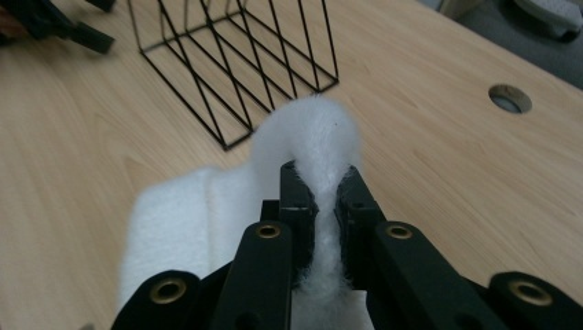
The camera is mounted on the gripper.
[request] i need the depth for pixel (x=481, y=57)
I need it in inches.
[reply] 15.5 in
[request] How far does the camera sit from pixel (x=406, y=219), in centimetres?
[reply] 26.4 cm
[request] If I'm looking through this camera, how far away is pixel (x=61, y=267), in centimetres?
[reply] 22.8 cm
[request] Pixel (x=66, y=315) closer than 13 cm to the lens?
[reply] no
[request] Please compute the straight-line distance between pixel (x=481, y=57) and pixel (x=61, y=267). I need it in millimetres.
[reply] 512 mm
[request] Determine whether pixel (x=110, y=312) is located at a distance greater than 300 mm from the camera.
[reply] no
